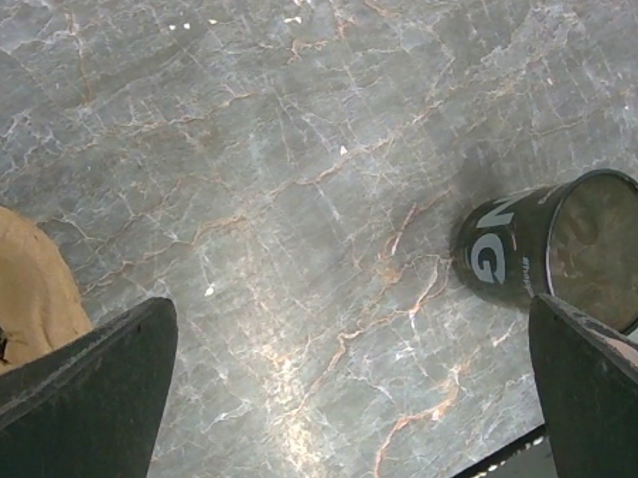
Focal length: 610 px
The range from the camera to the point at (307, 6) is 0.333 meters.
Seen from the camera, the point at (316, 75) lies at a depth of 0.336 meters.
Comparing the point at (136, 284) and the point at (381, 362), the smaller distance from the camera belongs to the point at (136, 284).
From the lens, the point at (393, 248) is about 0.358 meters away.
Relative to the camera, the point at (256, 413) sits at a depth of 0.324 meters.
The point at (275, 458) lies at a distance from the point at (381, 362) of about 0.079 meters.
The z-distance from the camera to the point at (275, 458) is 0.329 meters.
